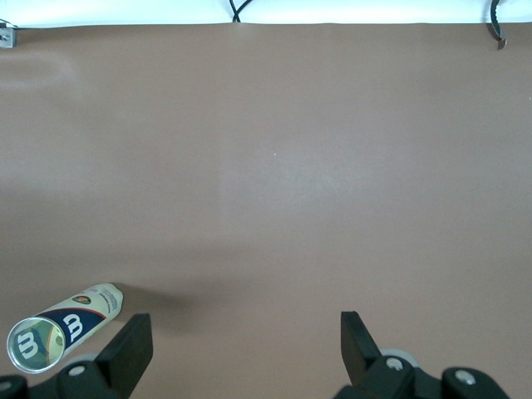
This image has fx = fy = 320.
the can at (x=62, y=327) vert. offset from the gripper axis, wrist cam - Down by 14.7 centimeters.
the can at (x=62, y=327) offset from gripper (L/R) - Left by 27.2 centimeters.
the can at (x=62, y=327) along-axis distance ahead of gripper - 26.6 centimeters.
